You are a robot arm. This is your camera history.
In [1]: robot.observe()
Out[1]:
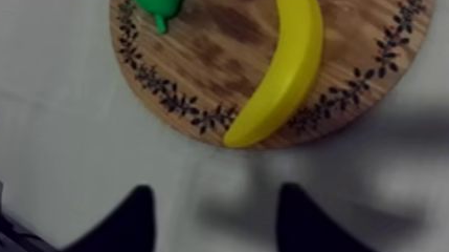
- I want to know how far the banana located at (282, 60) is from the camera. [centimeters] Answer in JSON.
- {"result_cm": 28}
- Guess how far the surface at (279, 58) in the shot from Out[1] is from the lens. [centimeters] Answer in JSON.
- {"result_cm": 28}
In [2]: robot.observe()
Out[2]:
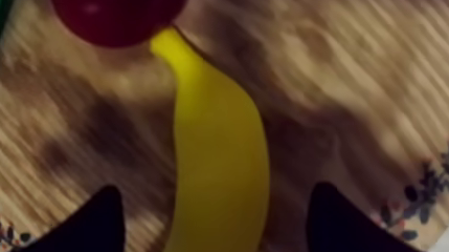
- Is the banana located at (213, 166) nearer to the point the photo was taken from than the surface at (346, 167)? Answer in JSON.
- {"result": true}
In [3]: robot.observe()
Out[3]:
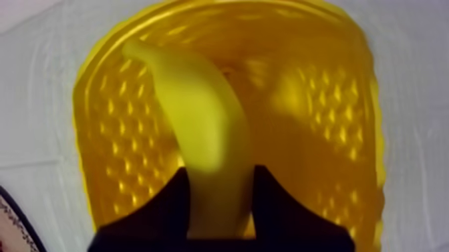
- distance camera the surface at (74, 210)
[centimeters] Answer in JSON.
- {"result_cm": 26}
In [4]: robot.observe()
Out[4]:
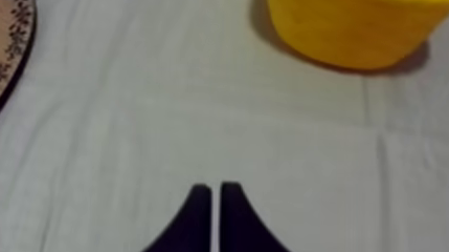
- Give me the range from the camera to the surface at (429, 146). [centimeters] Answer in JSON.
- {"result_cm": 31}
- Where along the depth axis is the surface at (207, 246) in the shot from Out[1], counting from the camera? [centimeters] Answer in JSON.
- {"result_cm": 34}
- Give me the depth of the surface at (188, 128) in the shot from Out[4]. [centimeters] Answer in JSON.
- {"result_cm": 31}
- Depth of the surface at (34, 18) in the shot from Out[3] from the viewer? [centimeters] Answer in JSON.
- {"result_cm": 25}
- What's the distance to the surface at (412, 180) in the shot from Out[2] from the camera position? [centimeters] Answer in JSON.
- {"result_cm": 15}
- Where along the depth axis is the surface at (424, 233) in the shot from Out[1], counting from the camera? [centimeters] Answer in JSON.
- {"result_cm": 27}
